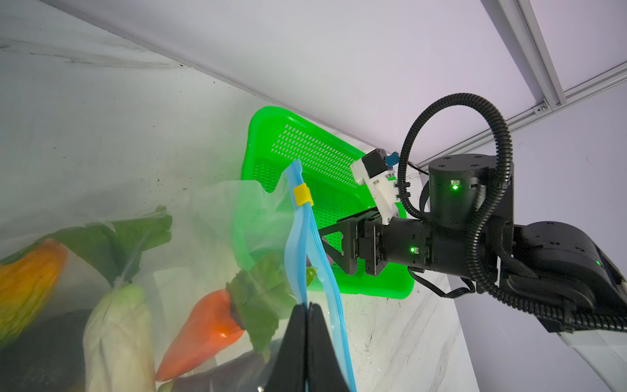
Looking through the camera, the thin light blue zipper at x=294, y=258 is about 10 cm away.
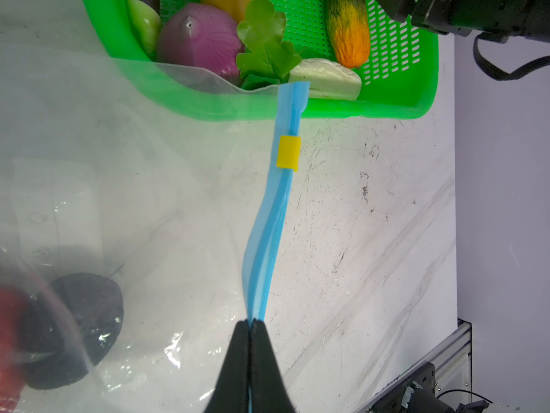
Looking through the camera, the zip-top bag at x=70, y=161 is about 17 cm away.
